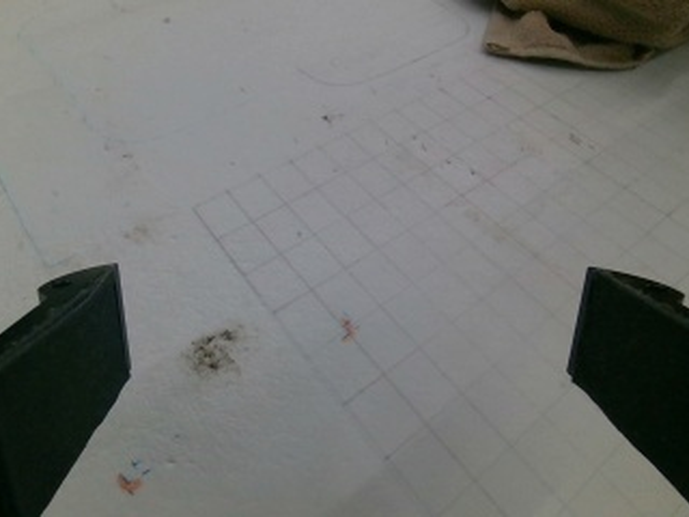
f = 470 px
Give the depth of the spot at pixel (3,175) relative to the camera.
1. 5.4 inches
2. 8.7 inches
2
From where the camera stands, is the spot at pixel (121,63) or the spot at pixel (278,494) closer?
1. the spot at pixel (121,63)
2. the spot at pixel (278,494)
2
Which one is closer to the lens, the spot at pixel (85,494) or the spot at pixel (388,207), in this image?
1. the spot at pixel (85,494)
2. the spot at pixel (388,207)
1
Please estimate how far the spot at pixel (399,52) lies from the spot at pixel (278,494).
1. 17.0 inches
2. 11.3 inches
2
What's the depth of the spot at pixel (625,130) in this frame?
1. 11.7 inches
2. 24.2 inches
1
